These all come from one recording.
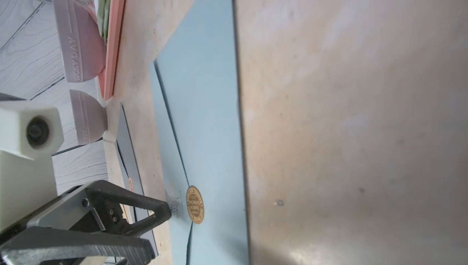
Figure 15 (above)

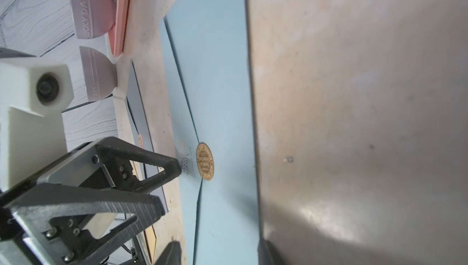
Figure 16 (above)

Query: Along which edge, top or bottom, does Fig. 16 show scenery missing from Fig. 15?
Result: Bottom.
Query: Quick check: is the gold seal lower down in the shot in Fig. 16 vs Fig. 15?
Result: No.
